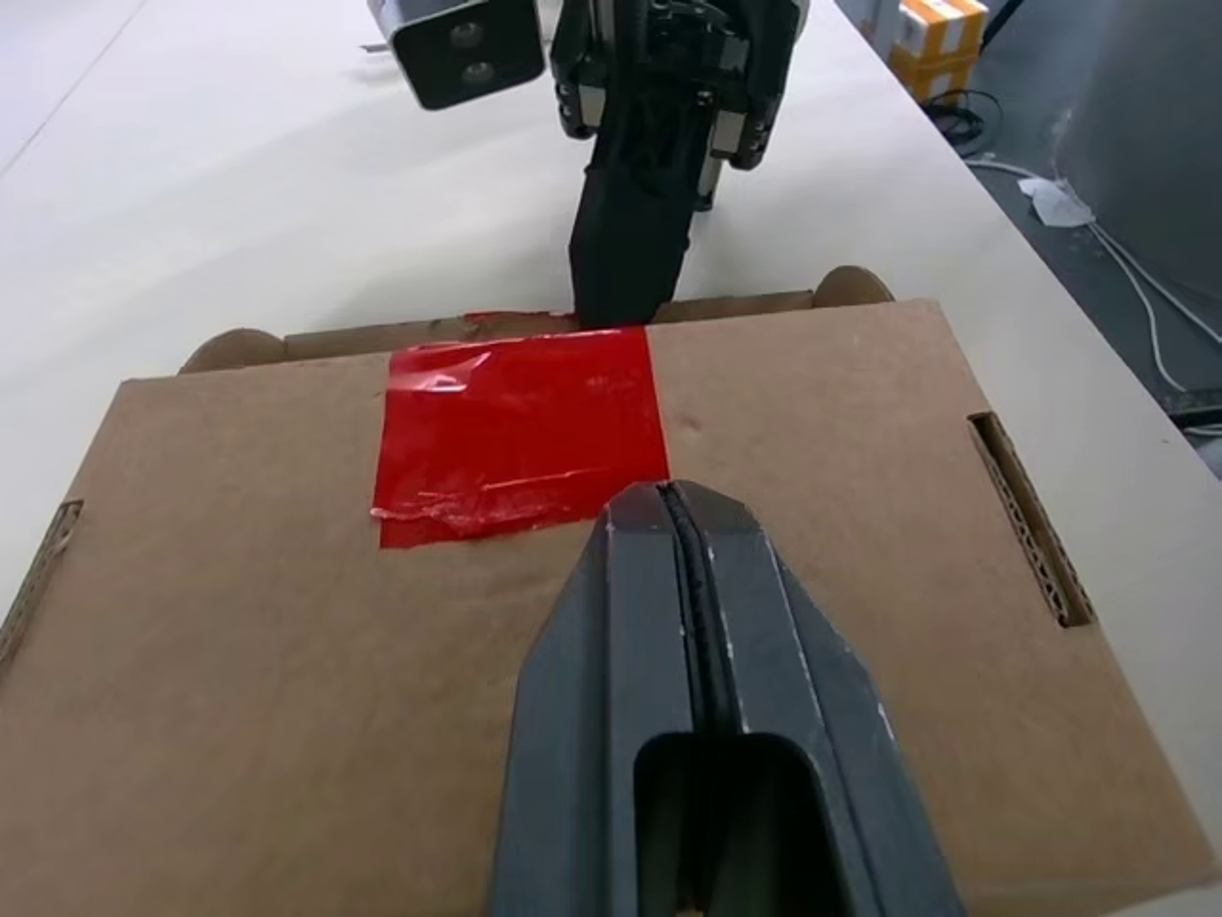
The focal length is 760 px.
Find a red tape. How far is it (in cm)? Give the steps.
Pixel: (520, 434)
Edges: (380, 451), (658, 413)
Size in pixels = sqrt((658 - 380)^2 + (451 - 413)^2) = 281 px
Physical size ≈ 4.3 cm
Distance from the camera = focal length * physical size / size in pixels = 760 * 4.3 / 281 = 11.6 cm
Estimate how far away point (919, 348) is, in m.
0.121
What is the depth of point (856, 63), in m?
0.348
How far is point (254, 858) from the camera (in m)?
0.081
